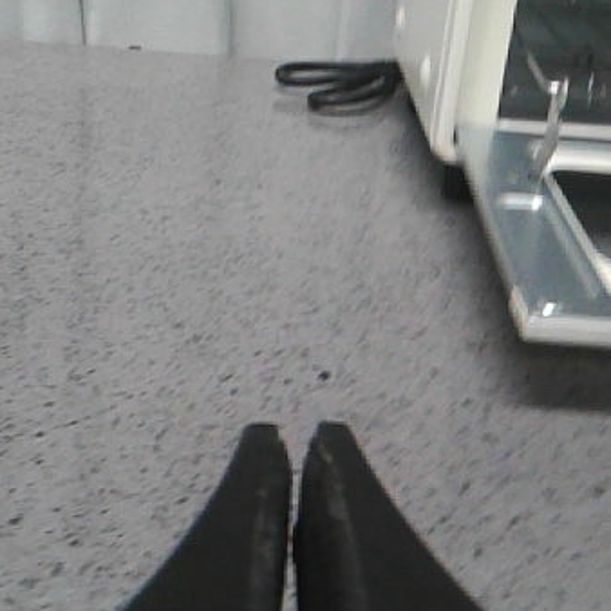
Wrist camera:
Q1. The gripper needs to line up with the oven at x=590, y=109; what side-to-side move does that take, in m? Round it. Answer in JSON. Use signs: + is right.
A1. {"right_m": 0.15}

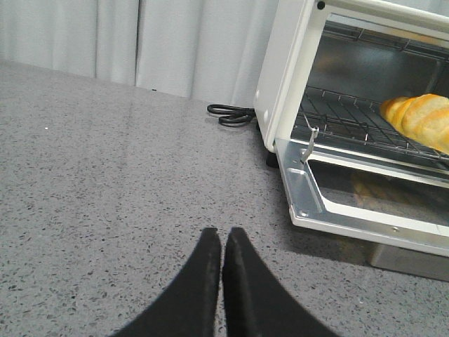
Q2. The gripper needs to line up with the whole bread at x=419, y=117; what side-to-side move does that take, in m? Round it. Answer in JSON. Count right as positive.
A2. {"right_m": 0.21}

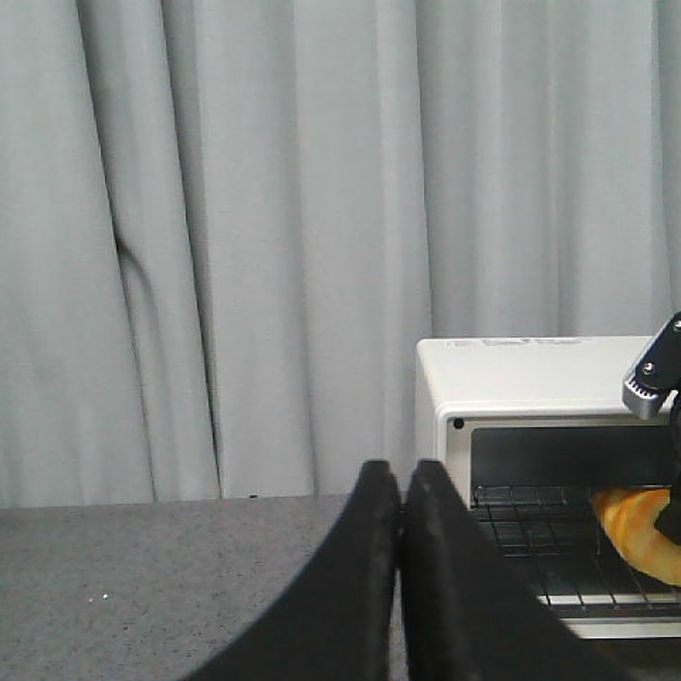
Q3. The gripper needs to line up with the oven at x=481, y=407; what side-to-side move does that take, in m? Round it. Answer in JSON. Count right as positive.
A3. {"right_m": 0.06}

